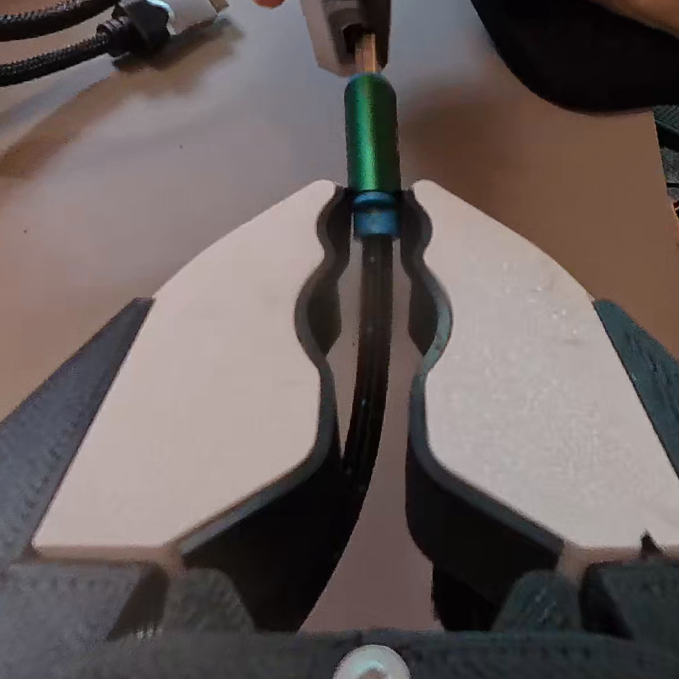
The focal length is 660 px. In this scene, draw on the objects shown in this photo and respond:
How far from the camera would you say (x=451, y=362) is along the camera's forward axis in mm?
85

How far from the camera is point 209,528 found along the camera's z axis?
70mm

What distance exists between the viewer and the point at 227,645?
57 millimetres

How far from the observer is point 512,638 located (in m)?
0.058
